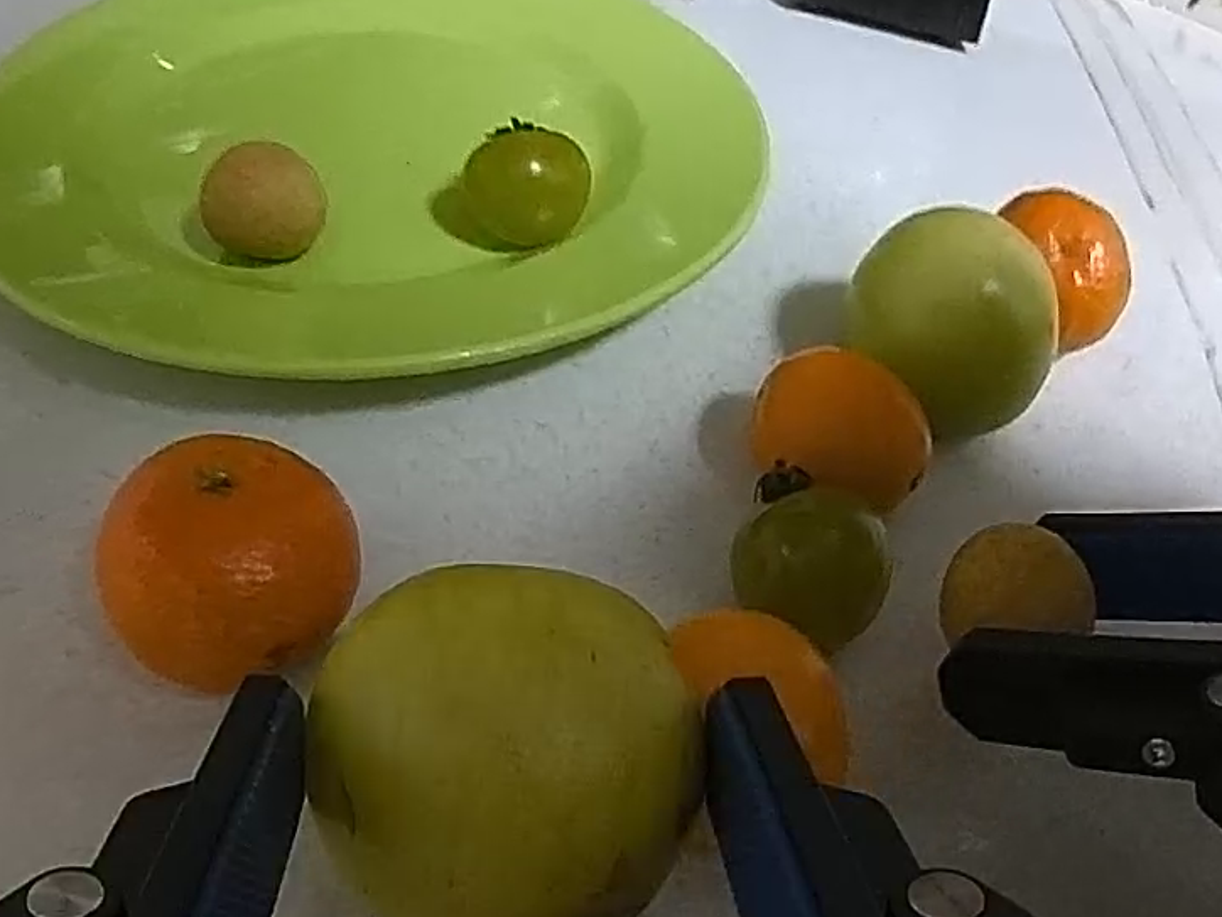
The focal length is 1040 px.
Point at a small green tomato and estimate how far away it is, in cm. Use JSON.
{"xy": [524, 189], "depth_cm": 23.1}
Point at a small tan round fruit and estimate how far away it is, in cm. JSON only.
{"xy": [260, 203], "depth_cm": 22.1}
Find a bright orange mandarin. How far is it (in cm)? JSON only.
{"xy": [227, 561], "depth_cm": 14.6}
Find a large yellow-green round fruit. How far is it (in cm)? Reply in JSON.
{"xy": [505, 755], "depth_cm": 10.4}
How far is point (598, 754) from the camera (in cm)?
10.6
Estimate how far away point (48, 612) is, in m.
0.173
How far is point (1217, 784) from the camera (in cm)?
9.8
